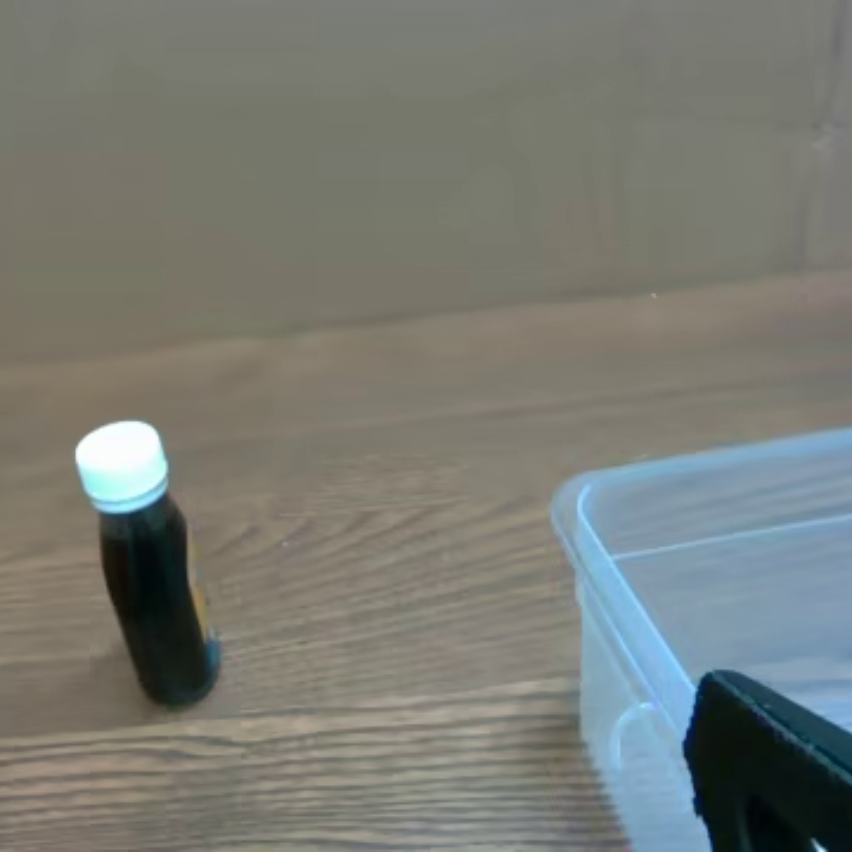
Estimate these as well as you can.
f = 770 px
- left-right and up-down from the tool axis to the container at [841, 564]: right by 18.9 cm and down by 9.4 cm
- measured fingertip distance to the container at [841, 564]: 26.3 cm
